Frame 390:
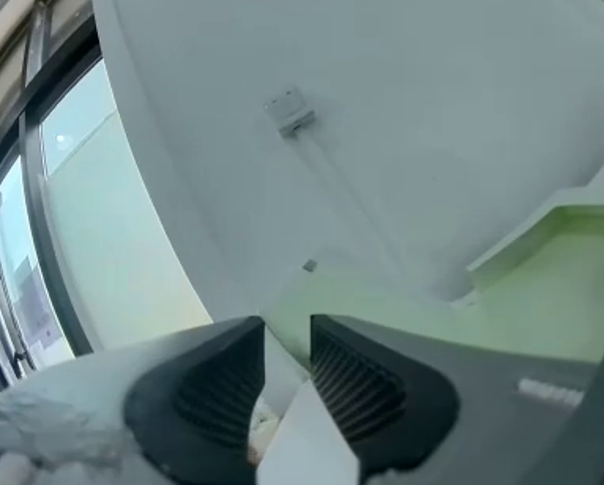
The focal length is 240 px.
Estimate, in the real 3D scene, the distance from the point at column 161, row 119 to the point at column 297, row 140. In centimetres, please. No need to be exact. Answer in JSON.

{"answer_cm": 36}

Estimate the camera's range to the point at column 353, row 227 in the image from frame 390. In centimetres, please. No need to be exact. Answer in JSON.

{"answer_cm": 47}

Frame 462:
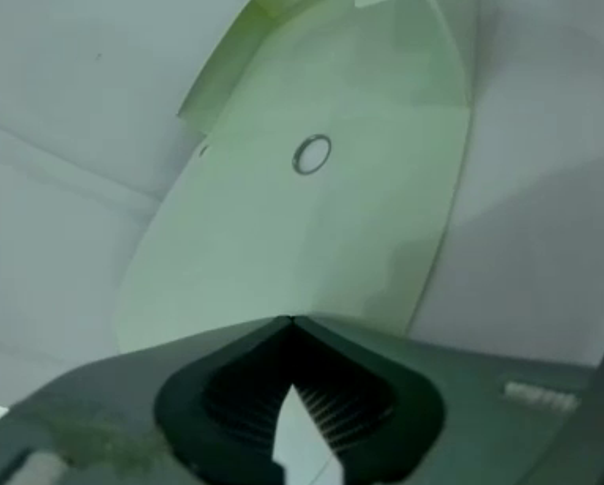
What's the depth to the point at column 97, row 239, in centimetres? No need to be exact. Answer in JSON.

{"answer_cm": 28}

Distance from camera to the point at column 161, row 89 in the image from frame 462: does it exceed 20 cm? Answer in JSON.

{"answer": true}

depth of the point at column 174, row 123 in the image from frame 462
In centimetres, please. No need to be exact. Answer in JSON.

{"answer_cm": 32}

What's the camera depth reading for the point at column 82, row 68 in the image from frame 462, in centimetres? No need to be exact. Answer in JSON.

{"answer_cm": 20}

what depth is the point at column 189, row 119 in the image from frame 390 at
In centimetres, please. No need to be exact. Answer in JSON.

{"answer_cm": 48}

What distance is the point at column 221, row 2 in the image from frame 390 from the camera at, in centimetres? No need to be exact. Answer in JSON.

{"answer_cm": 45}

